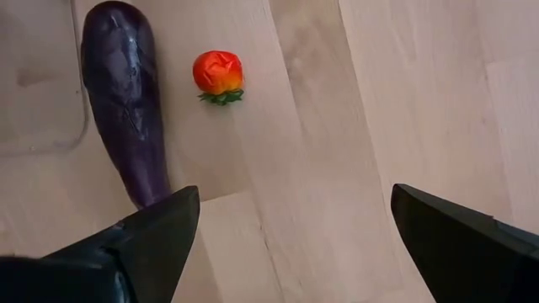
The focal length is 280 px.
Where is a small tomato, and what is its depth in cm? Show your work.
Location: (218, 75)
Endpoints: (218, 50), (218, 104)
Size in pixels = 104 - 50 = 54 px
True size ≈ 3.5 cm
Distance from the camera = focal length × true size / size in pixels = 280 × 3.5 / 54 = 18.1 cm
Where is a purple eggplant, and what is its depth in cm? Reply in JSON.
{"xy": [126, 100], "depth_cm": 16.8}
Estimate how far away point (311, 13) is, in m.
0.197
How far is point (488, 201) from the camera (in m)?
0.212
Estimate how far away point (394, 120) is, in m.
0.205
